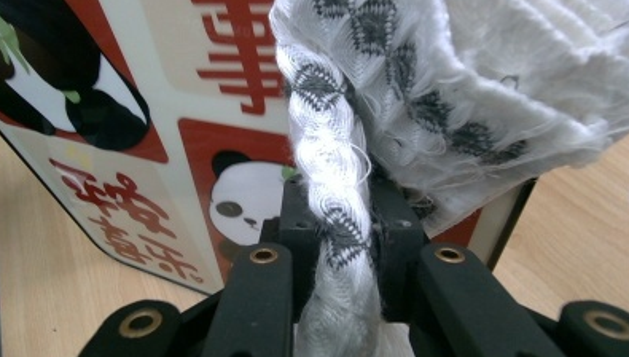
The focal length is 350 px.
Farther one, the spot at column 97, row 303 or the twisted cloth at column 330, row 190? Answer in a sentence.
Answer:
Looking at the spot at column 97, row 303 and the twisted cloth at column 330, row 190, the one further back is the spot at column 97, row 303.
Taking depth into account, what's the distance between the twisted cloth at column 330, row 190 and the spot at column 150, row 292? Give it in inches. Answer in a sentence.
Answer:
The direct distance between the twisted cloth at column 330, row 190 and the spot at column 150, row 292 works out to 11.0in.
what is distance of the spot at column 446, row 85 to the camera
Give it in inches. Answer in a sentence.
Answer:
The spot at column 446, row 85 lies at roughly 2.9in from the camera.
